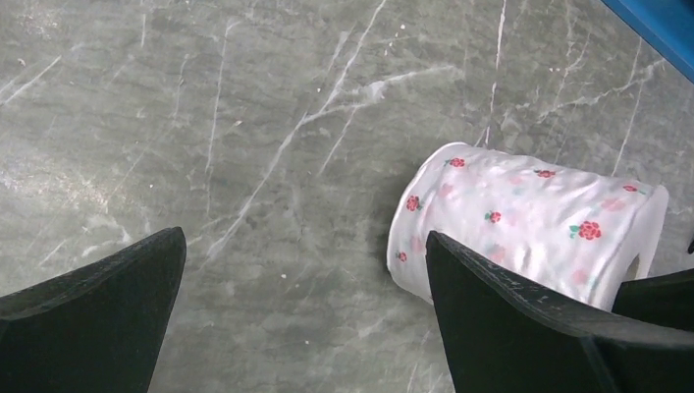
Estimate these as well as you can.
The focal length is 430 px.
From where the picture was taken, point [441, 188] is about 24.4 cm away.
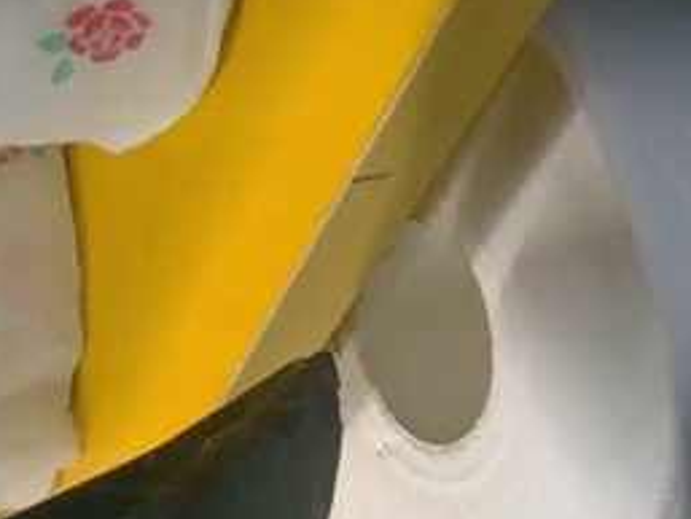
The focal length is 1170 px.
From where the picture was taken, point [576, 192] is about 13.8 cm away.
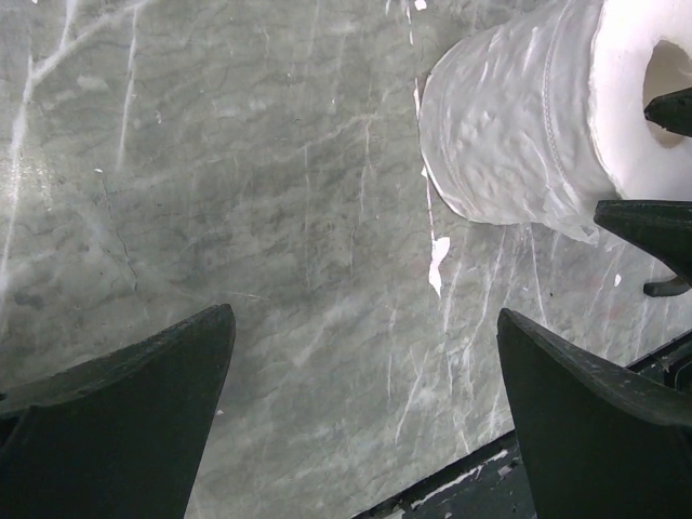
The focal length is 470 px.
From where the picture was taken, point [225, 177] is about 19.7 cm away.
